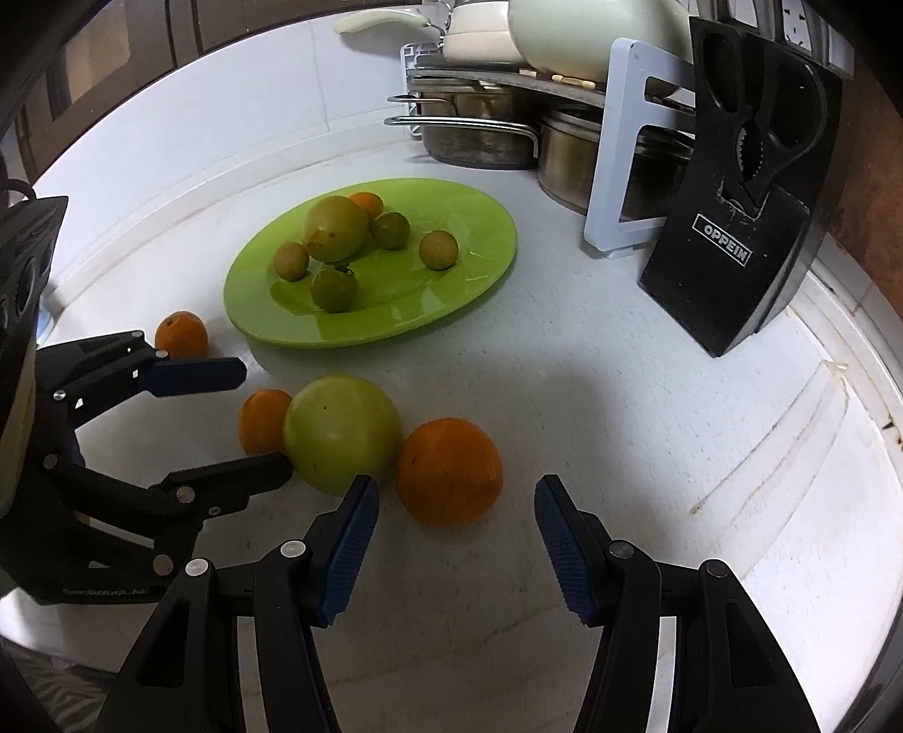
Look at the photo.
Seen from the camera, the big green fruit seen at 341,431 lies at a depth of 116mm.
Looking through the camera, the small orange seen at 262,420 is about 136mm away.
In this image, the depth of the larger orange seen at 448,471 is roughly 112mm.
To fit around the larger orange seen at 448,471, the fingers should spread 39mm.
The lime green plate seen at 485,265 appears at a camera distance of 205mm.
